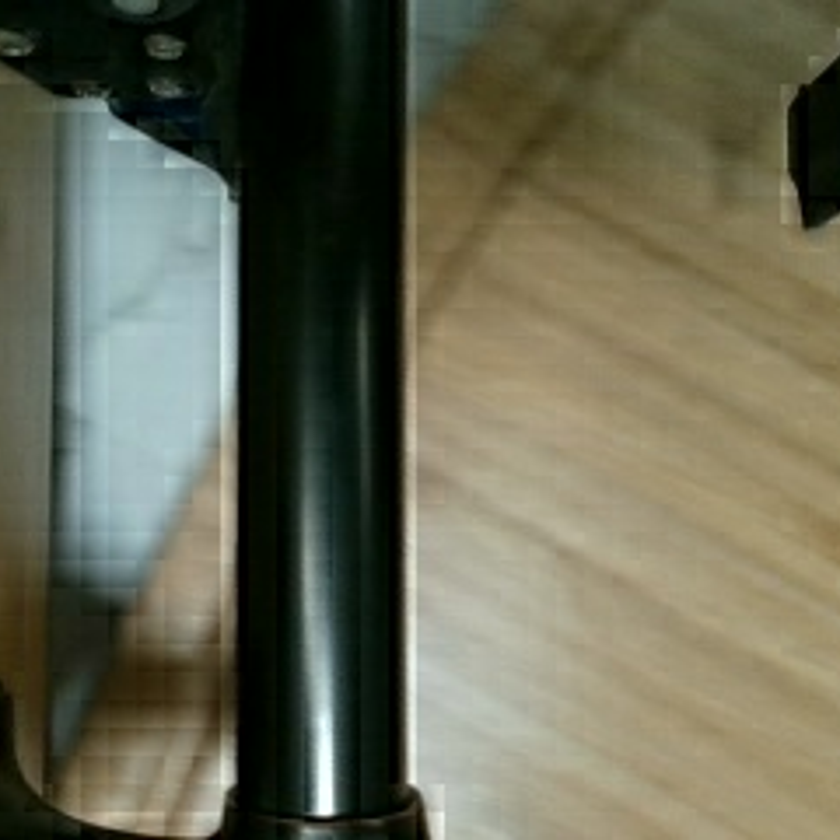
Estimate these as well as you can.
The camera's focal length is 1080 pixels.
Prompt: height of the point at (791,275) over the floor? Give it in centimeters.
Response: 0.0 centimeters

